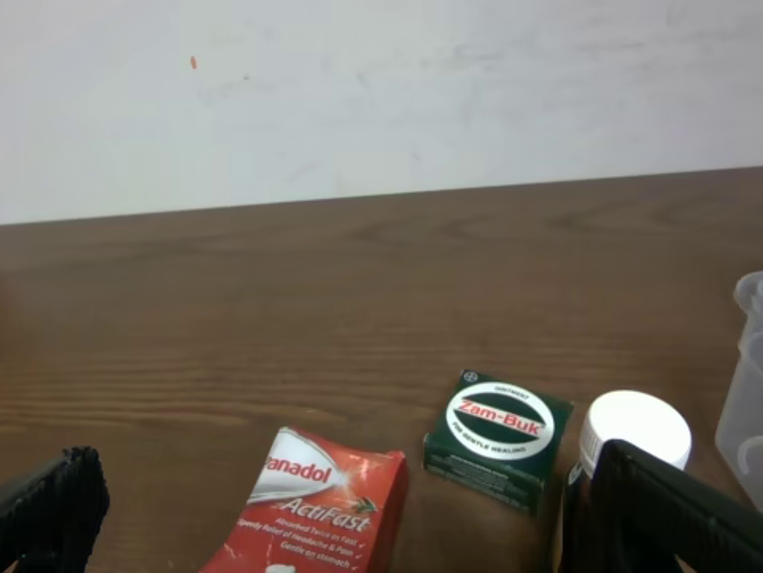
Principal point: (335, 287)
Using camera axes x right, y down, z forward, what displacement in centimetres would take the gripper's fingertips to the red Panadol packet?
(-0.5, 6.8, 13.4)
